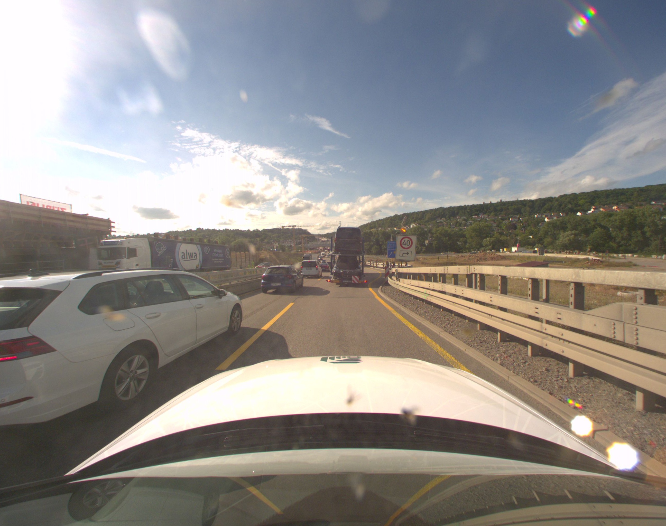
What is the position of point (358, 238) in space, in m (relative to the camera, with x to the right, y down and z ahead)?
(1.34, -1.45, 15.91)

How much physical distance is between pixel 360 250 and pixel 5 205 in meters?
24.7

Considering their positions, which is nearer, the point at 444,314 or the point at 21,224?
the point at 444,314

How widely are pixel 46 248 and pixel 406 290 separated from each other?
106 ft

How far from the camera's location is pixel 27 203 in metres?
18.6

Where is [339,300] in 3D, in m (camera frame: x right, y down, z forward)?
(0.05, 1.59, 10.23)

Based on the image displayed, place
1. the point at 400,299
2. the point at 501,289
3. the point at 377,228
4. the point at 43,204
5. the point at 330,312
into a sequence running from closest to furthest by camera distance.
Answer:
the point at 501,289 < the point at 330,312 < the point at 400,299 < the point at 377,228 < the point at 43,204

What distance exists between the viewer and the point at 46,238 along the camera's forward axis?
22.8 m

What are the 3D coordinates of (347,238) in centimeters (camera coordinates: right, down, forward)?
(65, -148, 1600)

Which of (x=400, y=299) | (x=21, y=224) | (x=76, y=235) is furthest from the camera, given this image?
(x=76, y=235)

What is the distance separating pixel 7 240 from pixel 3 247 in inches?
32.9

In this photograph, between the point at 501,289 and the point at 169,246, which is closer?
the point at 501,289

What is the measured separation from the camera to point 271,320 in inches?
267

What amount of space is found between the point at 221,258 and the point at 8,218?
17969mm

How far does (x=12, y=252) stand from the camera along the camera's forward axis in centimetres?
1944

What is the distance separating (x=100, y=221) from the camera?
24.3 metres

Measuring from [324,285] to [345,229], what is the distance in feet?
13.0

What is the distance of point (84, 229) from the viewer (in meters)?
22.6

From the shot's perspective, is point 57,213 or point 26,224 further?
point 57,213

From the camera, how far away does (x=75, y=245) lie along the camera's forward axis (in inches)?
1023

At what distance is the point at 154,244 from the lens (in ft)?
74.6

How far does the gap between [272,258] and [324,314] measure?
74.0 meters

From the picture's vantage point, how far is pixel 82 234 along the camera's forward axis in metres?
23.5
